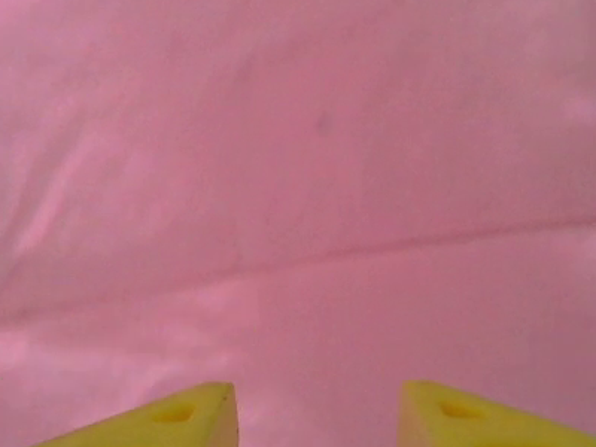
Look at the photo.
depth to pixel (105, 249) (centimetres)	29
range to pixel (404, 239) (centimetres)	22
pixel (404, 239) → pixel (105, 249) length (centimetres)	15
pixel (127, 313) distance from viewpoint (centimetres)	28
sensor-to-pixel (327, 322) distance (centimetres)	24
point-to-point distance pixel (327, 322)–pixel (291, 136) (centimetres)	8
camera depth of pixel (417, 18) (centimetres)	22
